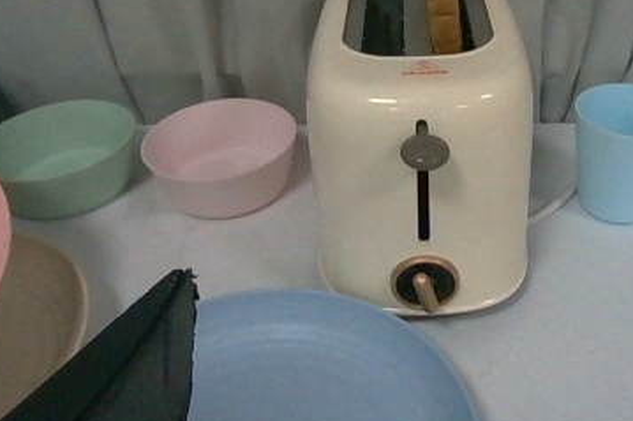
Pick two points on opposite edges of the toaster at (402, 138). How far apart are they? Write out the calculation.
Actual size: about 12.0 cm
Opposite edges: (309, 138), (531, 138)
Apparent size = 531 - 309 = 222 px
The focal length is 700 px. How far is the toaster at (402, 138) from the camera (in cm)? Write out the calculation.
Depth = focal length * actual size / apparent size = 700 * 12.0 / 222 = 37.8 cm
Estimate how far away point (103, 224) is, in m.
0.516
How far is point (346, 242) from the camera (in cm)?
39.6
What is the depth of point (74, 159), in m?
0.576
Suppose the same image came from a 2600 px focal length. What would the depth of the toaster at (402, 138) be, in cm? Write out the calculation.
Depth = focal length * actual size / apparent size = 2600 * 12.0 / 222 = 140.5 cm
